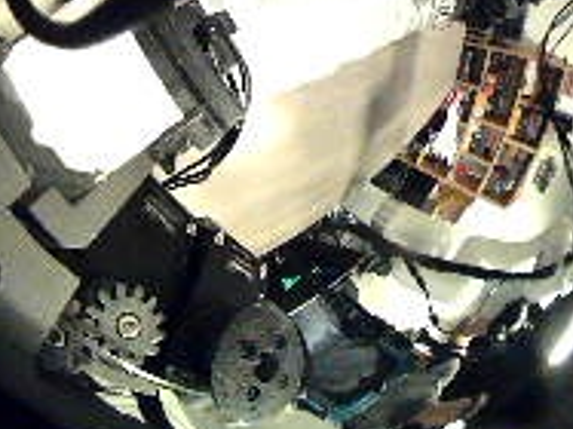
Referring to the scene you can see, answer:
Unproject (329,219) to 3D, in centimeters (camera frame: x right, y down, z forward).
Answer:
(11.8, 1.6, 71.2)

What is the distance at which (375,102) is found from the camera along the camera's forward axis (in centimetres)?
34.5

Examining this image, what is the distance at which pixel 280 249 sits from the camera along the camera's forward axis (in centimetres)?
63.5

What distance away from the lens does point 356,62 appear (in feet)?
0.825

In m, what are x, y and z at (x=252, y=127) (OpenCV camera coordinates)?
(-0.033, -0.082, 0.220)

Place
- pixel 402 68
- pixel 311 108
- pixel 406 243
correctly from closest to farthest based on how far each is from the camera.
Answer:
pixel 311 108, pixel 402 68, pixel 406 243

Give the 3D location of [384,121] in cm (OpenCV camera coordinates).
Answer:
(19.0, -15.6, 41.1)

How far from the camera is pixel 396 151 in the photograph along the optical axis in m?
0.563

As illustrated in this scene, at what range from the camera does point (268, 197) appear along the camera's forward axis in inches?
12.65

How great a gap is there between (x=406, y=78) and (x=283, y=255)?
490 mm

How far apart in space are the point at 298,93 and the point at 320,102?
0.139 feet

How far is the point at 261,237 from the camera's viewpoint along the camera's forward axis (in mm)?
388

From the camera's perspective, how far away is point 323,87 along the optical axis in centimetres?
24.3

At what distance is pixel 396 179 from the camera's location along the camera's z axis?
2.350m

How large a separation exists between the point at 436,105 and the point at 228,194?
0.732 meters

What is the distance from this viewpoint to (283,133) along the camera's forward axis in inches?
9.99

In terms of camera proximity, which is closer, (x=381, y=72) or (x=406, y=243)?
(x=381, y=72)

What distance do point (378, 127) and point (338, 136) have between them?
12.7cm

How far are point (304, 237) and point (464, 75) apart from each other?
86.88 inches

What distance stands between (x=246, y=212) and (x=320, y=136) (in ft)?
0.448

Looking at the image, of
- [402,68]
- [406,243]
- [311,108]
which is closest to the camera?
[311,108]

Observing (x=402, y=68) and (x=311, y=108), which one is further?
(x=402, y=68)
